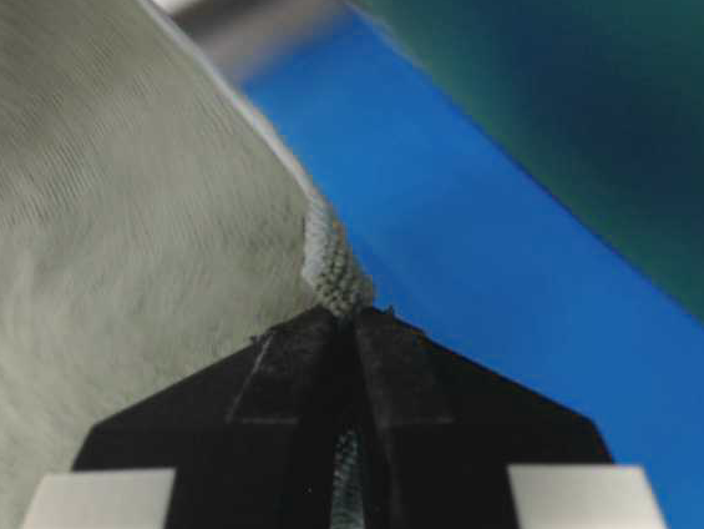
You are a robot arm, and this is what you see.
The surface at <513, 222> appears at a camera distance of 0.673 meters.
The surface at <575, 392> appears at a camera distance of 0.572 meters.
The surface at <394, 291> appears at a camera distance of 0.664 meters.
The surface at <586, 346> appears at a camera distance of 0.591 meters.
The surface at <598, 318> appears at a camera distance of 0.601 meters.
The surface at <535, 374> appears at a camera distance of 0.587 meters.
The z-distance from the camera to the surface at <637, 327> is 0.591 meters.
